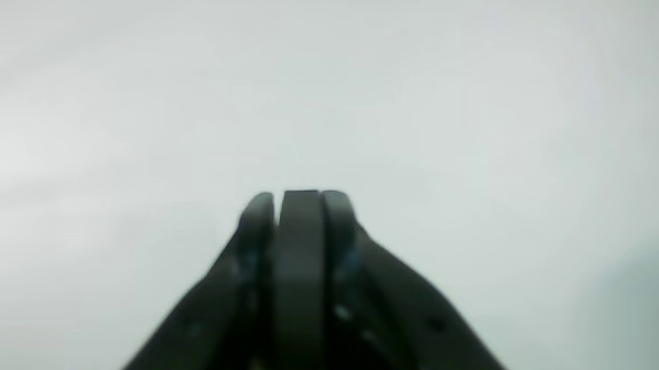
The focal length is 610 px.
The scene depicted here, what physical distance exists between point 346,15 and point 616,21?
0.217 feet

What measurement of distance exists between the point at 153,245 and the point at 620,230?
0.13 m

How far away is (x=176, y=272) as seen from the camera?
0.17 meters

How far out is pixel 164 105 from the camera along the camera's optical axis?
0.17 m

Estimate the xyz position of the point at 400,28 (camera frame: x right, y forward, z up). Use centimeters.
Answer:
(1.8, 16.1, 3.9)

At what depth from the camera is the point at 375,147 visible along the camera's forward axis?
0.16 meters

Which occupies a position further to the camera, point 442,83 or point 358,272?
point 442,83

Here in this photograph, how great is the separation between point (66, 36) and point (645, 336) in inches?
6.93

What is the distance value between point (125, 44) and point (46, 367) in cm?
10.0

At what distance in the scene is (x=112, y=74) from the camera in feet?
0.58

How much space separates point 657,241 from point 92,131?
0.509ft

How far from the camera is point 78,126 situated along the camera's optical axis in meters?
0.18

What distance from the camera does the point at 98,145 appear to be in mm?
178

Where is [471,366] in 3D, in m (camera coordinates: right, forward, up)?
(0.017, 0.071, -0.022)

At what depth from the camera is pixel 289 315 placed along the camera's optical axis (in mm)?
86

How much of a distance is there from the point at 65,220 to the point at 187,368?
0.414ft

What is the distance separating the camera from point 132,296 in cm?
17.8

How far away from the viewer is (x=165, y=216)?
174 millimetres

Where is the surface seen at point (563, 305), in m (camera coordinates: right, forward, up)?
(0.061, 0.152, -0.031)

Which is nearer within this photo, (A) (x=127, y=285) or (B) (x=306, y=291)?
(B) (x=306, y=291)

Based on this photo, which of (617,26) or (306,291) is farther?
(617,26)
